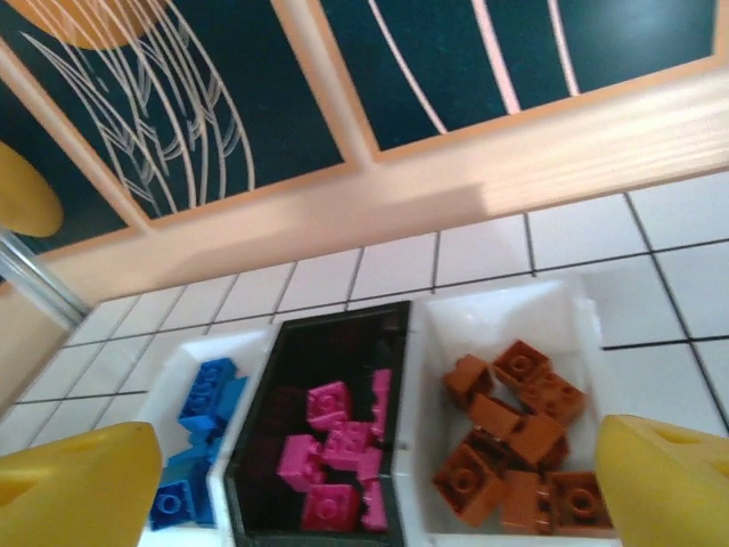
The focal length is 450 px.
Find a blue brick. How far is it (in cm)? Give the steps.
Location: (216, 373)
Opposite edges: (193, 431), (220, 359)
Span in the image = √((220 - 193)² + (431 - 359)²) = 77 px
Real span ≈ 6.8 cm
Distance from the camera = focal length × real span / span in the image = 450 × 6.8 / 77 = 39.7 cm
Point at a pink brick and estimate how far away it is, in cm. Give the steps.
Location: (333, 504)
Opposite edges: (305, 506), (358, 508)
Span in the image = √((358 - 305)² + (508 - 506)²) = 53 px
Real span ≈ 3.8 cm
Distance from the camera = focal length × real span / span in the image = 450 × 3.8 / 53 = 32.3 cm
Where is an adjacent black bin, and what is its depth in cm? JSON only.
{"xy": [345, 347], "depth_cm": 38.9}
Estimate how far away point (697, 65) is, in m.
0.387
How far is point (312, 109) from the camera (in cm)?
47.7
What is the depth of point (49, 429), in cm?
55.2
